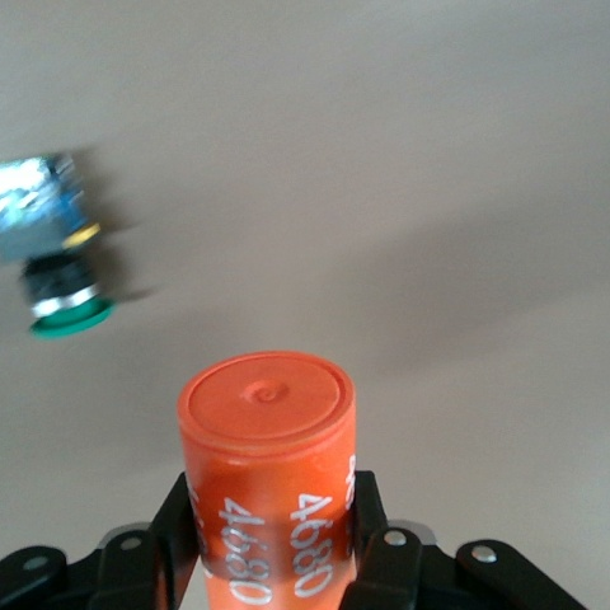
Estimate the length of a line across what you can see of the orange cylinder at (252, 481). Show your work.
Real span: about 4.3 cm
Edges: (187, 481), (353, 481)
Span in pixels = 353 - 187 = 166 px
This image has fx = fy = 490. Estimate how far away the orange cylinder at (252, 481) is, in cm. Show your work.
Distance from the camera = focal length * real span / span in pixels = 490 * 4.3 / 166 = 12.7 cm
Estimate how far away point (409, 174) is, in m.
0.24
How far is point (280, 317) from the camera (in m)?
0.26
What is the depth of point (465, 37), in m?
0.21
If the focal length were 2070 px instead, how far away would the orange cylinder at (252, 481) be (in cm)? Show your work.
Distance from the camera = focal length * real span / span in pixels = 2070 * 4.3 / 166 = 53.6 cm
